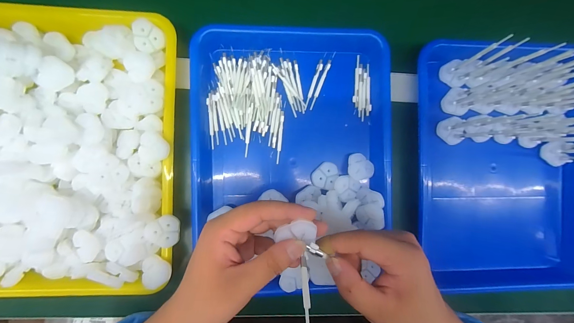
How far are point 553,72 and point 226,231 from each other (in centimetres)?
44.0

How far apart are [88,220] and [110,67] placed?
181 mm

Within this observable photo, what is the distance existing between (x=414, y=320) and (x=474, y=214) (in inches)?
8.49

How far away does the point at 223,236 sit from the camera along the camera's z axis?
0.657 feet

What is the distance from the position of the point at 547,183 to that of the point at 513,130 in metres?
0.112

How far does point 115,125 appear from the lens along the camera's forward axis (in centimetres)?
28.6

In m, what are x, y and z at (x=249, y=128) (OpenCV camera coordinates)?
(-0.049, -0.043, 0.316)

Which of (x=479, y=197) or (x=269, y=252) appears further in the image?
(x=479, y=197)

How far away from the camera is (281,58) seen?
1.042 feet

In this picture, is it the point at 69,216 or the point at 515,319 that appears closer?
the point at 69,216

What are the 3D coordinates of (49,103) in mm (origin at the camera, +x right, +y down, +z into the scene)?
(-274, -67, 279)

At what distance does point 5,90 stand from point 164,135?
0.160 m

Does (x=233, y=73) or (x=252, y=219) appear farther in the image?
(x=233, y=73)

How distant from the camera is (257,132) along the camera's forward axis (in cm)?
31.8

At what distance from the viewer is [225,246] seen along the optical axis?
0.658 ft

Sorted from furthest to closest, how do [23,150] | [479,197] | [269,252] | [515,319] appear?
[515,319] > [479,197] > [23,150] > [269,252]

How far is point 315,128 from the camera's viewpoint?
32.7 centimetres

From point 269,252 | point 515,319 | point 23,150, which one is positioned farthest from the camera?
point 515,319

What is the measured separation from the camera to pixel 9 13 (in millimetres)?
279

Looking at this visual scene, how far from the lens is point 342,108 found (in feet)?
1.075

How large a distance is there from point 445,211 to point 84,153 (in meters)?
0.460

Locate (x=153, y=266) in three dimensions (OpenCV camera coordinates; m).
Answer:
(-0.158, 0.124, 0.285)

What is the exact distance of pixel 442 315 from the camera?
0.215 m
